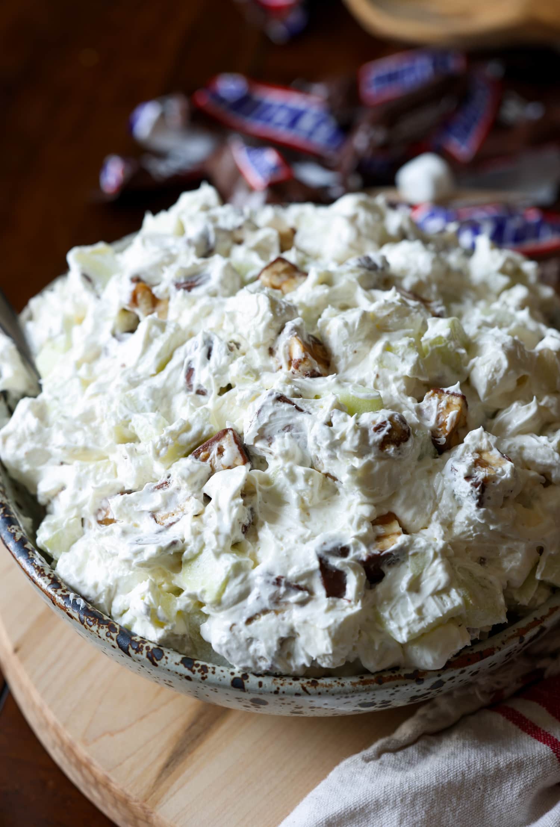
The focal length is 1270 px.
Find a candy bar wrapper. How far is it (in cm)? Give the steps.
Pixel: (272, 113)
Opposite edges: (199, 90), (343, 138)
Size in pixels = √((343 - 199)² + (138 - 90)²) = 152 px
Real size ≈ 7.5 cm
Depth = focal length × real size / size in pixels = 1270 × 7.5 / 152 = 62.7 cm
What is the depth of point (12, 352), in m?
0.41
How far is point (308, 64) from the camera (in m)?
0.71
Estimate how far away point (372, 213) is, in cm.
42.0
